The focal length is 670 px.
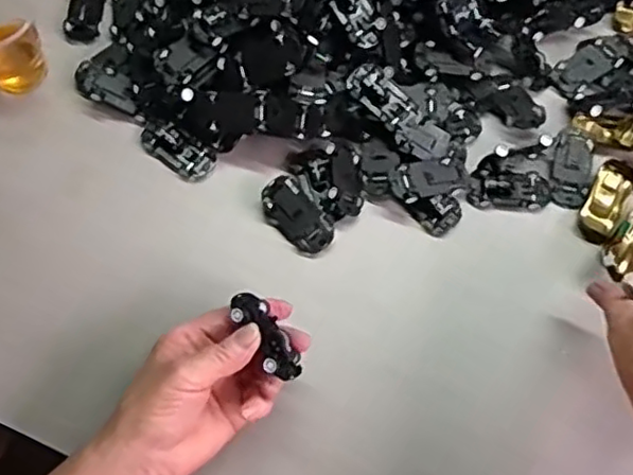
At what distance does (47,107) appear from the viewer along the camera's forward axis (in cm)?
55.4

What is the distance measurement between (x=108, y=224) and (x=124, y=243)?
0.064ft

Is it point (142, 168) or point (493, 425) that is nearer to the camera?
point (493, 425)

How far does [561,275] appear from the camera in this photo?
0.52 m

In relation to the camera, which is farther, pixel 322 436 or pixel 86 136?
pixel 86 136

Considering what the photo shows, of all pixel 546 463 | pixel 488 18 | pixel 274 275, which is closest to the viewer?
pixel 546 463

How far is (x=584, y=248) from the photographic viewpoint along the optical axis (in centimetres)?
52.3

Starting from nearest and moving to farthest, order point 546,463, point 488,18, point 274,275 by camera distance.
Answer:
point 546,463 → point 274,275 → point 488,18

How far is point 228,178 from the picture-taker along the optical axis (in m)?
0.53

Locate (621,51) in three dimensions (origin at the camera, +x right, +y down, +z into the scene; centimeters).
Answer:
(25.8, -15.7, 57.6)

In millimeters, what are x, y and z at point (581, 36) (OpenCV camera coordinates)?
(234, -178, 601)

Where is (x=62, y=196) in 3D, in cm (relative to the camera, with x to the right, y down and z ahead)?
(-19.7, -3.2, 51.9)

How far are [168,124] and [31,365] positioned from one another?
21.1 centimetres

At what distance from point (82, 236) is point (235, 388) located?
17.6 cm

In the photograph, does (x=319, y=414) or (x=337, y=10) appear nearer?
(x=319, y=414)

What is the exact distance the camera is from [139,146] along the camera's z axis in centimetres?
53.7

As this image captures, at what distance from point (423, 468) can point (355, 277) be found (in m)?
0.14

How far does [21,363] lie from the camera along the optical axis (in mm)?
482

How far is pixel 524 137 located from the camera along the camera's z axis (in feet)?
1.81

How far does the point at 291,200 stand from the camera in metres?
0.51

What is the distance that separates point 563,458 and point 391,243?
0.628 ft

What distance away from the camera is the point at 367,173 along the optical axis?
0.53 metres

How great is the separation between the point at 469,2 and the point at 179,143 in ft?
0.87
